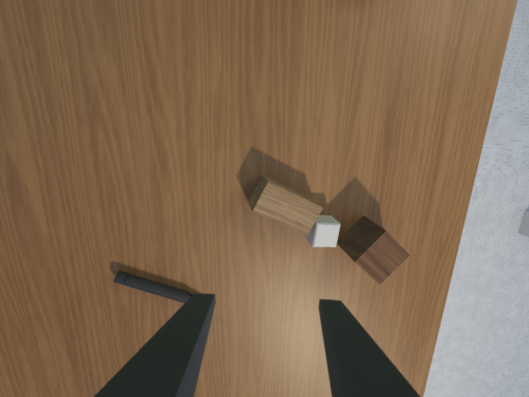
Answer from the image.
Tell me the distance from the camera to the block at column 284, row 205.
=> 26.4 centimeters.
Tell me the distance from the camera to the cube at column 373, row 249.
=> 27.8 centimeters.
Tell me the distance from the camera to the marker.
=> 28.0 centimeters.
